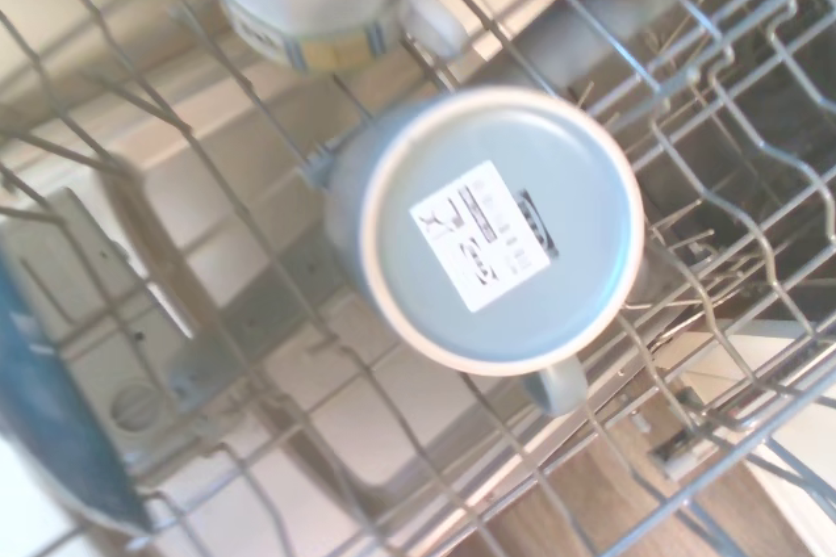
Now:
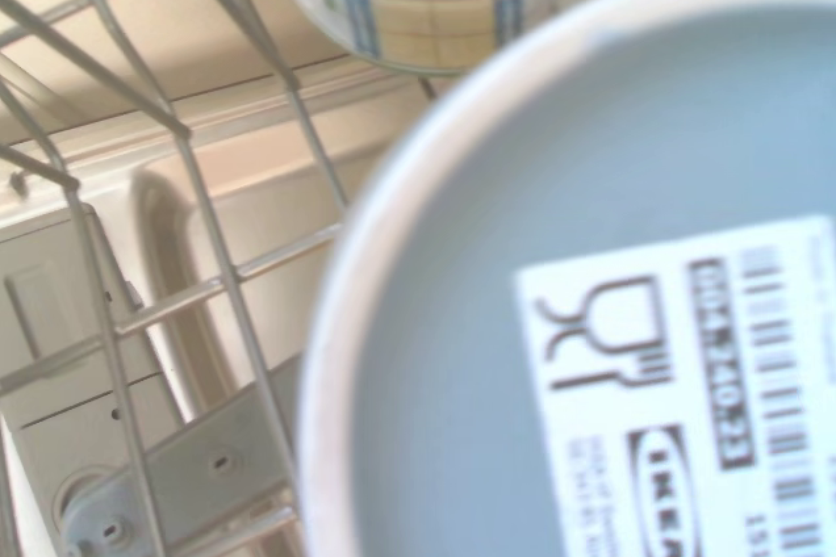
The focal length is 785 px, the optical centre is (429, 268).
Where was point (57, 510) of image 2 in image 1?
[110, 414]
